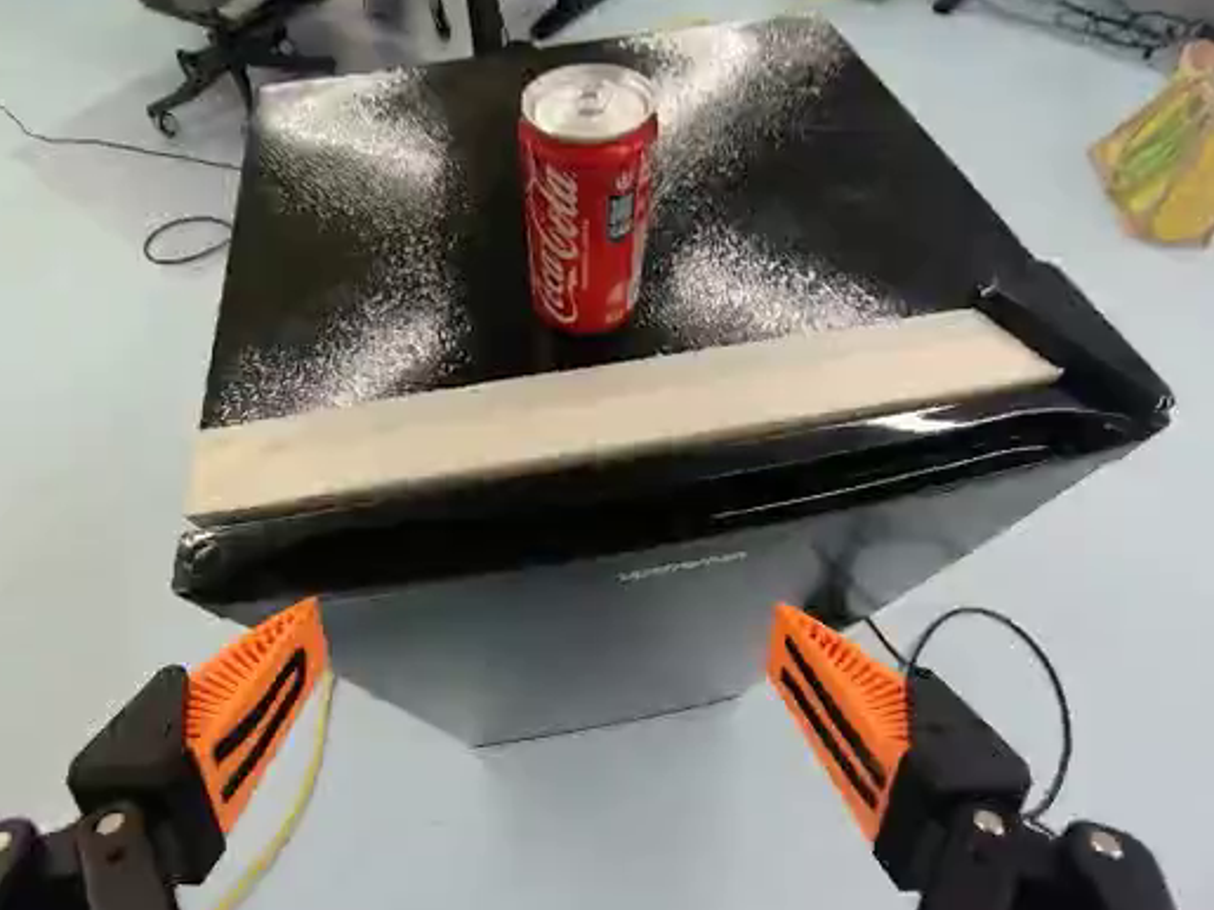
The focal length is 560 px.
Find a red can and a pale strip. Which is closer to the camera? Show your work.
Red can: pixel (588, 199), depth: about 23.5 cm
Pale strip: pixel (618, 411), depth: about 28.0 cm
Comparison: 23.5 < 28.0
Answer: red can
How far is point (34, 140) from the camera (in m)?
1.89
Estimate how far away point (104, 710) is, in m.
0.99
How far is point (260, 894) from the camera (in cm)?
84.9
